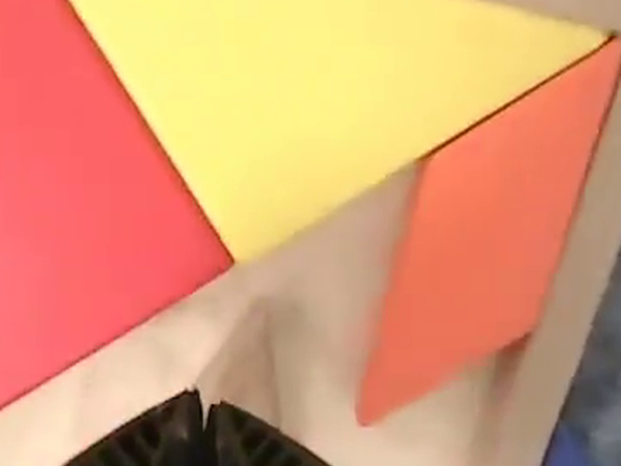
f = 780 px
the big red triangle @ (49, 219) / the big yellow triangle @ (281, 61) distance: 0.045 meters.
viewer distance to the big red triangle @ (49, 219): 0.126 meters.
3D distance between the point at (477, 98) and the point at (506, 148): 0.010 meters.
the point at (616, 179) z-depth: 0.137 meters.
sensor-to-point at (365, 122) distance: 0.129 meters.
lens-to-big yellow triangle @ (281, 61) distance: 0.125 meters.
